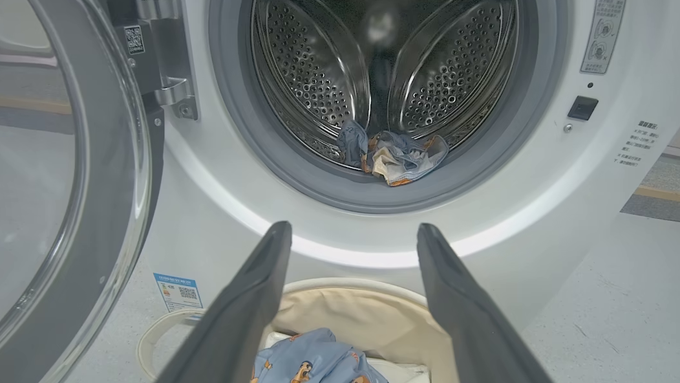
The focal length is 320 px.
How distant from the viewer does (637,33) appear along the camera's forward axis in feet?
0.804

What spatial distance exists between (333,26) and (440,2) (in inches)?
7.58

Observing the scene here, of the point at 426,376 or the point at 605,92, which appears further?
the point at 426,376

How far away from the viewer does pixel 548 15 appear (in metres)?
0.252

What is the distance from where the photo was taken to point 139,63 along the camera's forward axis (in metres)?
0.272

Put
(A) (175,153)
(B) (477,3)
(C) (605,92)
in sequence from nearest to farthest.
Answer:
(C) (605,92) < (A) (175,153) < (B) (477,3)

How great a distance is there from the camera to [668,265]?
31.77 inches

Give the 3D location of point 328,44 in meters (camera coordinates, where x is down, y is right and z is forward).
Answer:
(-0.273, -0.023, 0.600)

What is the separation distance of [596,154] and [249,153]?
1.228 ft

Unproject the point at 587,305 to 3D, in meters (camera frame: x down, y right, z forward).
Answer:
(0.267, 0.576, 0.685)

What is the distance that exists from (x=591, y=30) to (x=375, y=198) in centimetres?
27.3

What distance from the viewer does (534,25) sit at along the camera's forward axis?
0.262 m

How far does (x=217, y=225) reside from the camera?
0.420 meters

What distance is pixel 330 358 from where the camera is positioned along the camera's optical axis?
1.207 ft

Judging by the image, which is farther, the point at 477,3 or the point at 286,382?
the point at 477,3

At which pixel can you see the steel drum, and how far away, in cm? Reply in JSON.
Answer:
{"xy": [315, 68], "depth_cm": 62.1}

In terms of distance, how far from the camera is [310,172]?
0.412 m

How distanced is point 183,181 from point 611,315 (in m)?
0.906
